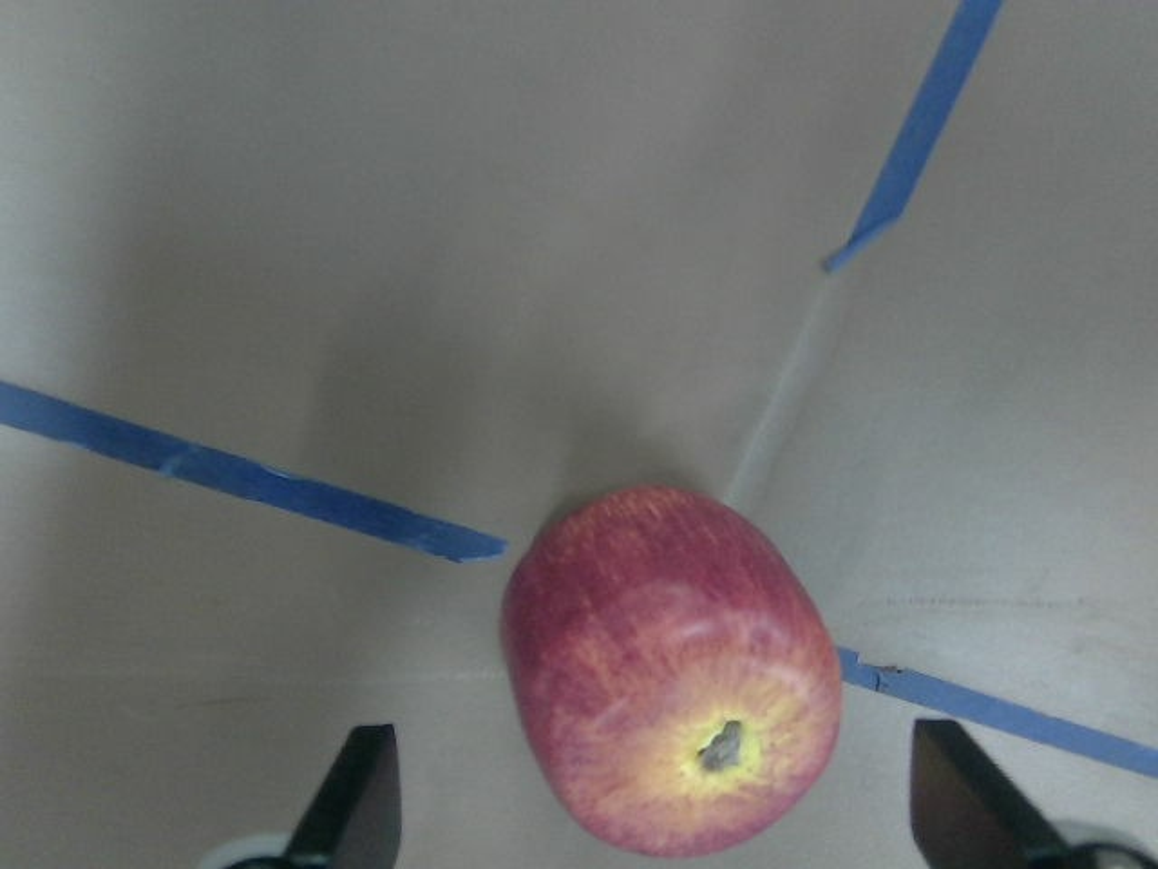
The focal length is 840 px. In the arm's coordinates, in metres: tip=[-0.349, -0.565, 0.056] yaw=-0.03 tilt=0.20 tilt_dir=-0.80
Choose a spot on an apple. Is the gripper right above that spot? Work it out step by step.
Apple: pixel (673, 661)
Going straight down, the gripper lands at: (639, 712)
Offset right in the picture ≈ 0.008 m
Offset up in the picture ≈ 0.009 m
Picture right, in the arm's axes = (cos(yaw), sin(yaw)) = (cos(-0.03), sin(-0.03)) = (1.000, -0.030)
Picture up, in the arm's axes = (-sin(yaw), cos(yaw)) = (0.030, 1.000)
Move = offset right × picture right + offset up × picture up = 0.008 × (1.000, -0.030) + 0.009 × (0.030, 1.000) = (0.008, 0.009) m
Target = tip + move = (-0.349, -0.565) + (0.008, 0.009) = (-0.341, -0.556) m
Length of the move = √(0.008² + 0.009²) = 0.012 m
Lined up (within 0.02 m)? 0.012 < 0.02, so yes
